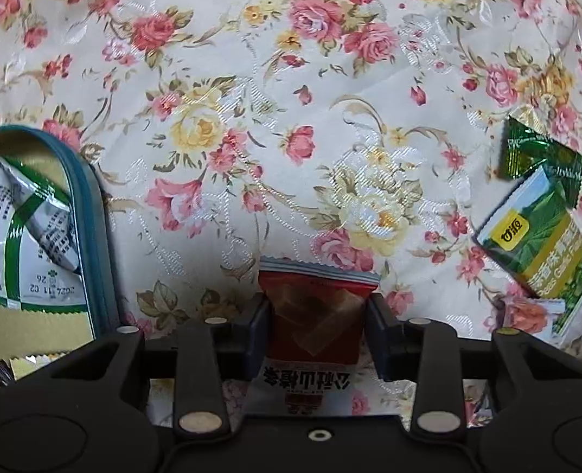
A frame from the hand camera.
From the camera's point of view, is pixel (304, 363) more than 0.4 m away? No.
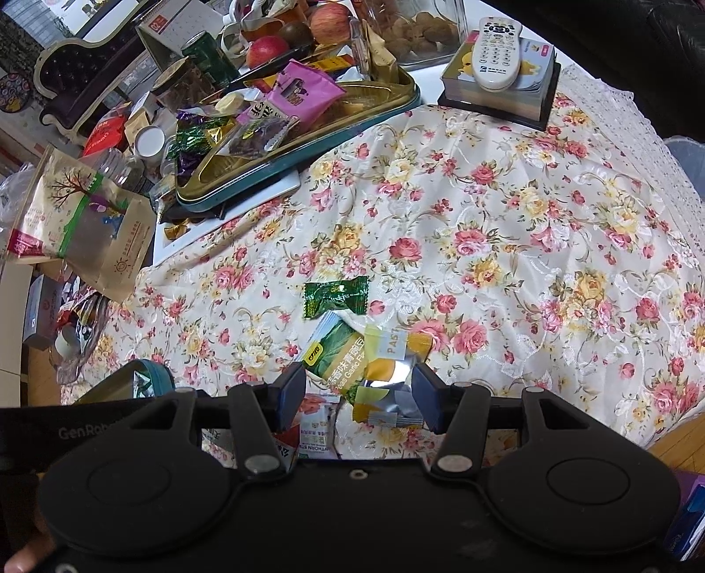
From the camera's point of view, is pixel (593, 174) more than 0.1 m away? Yes.
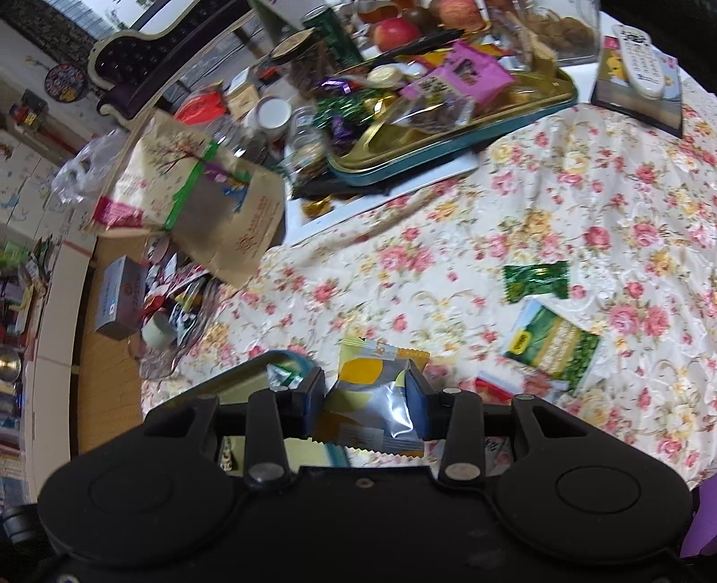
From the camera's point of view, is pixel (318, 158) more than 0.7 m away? No.
